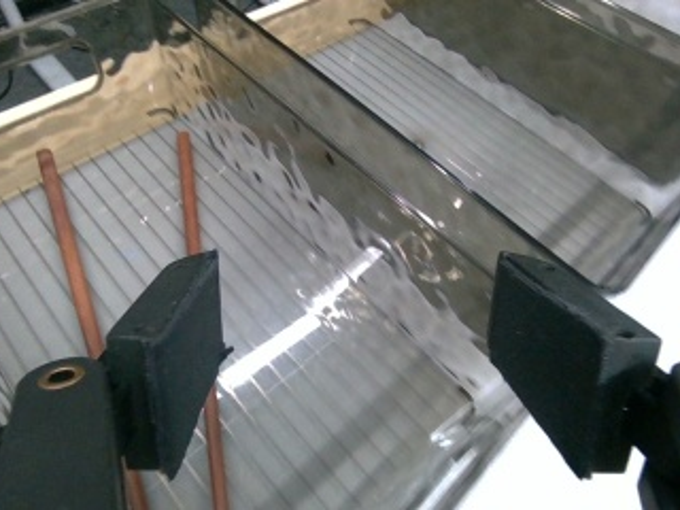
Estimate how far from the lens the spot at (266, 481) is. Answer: About 18.3 cm.
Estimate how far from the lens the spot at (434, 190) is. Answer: About 19.0 cm.
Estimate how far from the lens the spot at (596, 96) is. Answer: About 28.5 cm.
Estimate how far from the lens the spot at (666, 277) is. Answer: About 26.5 cm.
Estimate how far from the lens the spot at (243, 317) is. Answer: About 21.8 cm.
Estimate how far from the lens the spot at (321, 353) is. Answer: About 21.3 cm.
